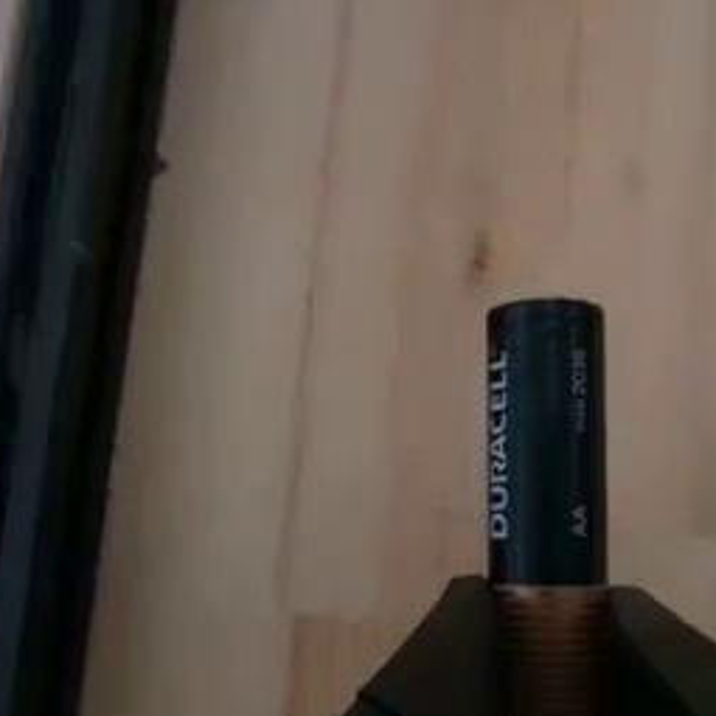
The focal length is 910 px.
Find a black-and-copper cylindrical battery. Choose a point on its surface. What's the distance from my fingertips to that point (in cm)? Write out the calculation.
Where the fingertips would meet: pixel (542, 623), depth ≈ 11.0 cm
Black-and-copper cylindrical battery: pixel (548, 428), depth ≈ 9.9 cm
Forward = object depth − fingertip depth = 9.9 − 11.0 = -1.1 cm
Right of the fingertips ≈ 0.0 cm
Down from the fingertips ≈ -2.3 cm
Total distance = √(forward² + right² + down²) = √((-1.1)² + 0.0² + (-2.3)²) = 2.5 cm
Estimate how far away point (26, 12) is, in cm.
16.2
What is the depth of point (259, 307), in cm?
16.5
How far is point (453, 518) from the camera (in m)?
0.15
